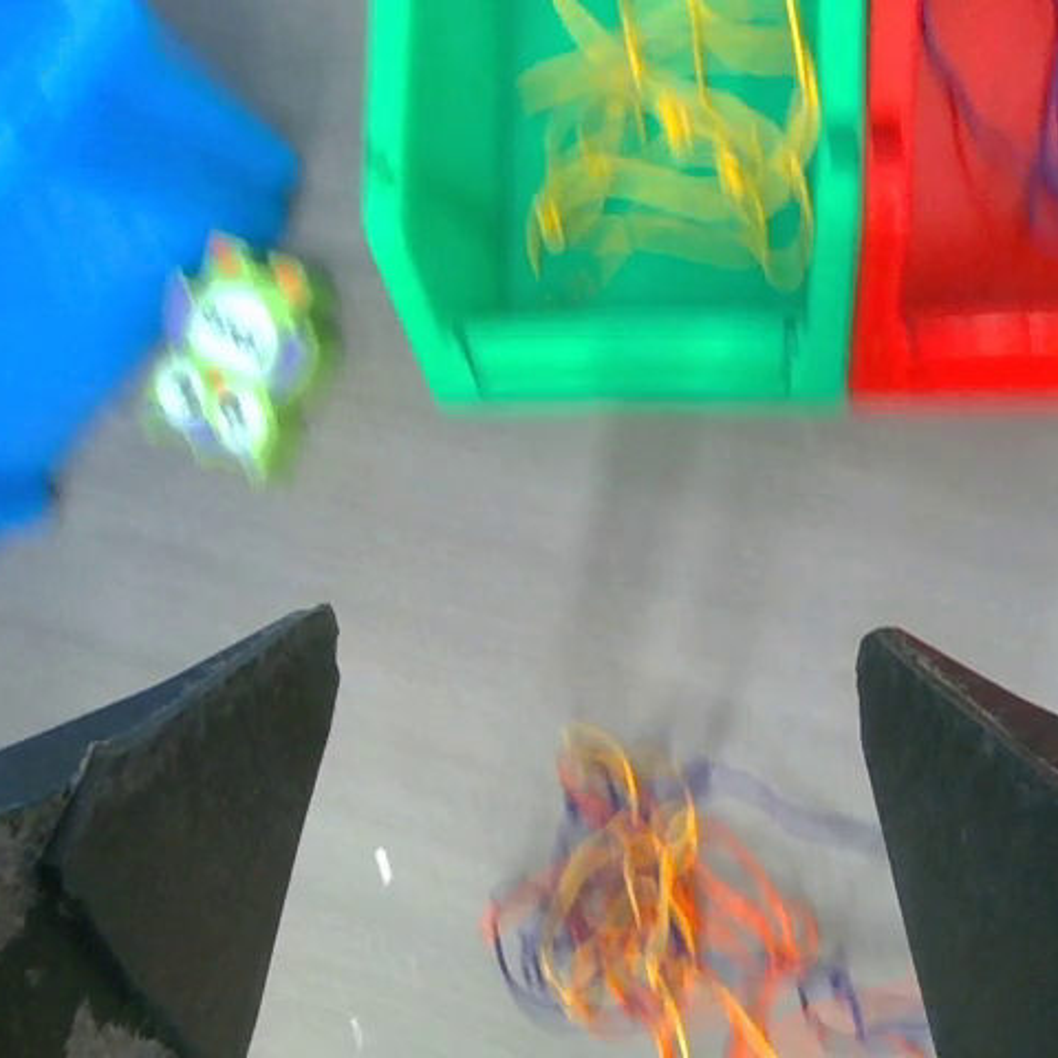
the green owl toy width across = 5.2 cm.
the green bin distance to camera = 25.7 cm.
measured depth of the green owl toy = 31.1 cm.
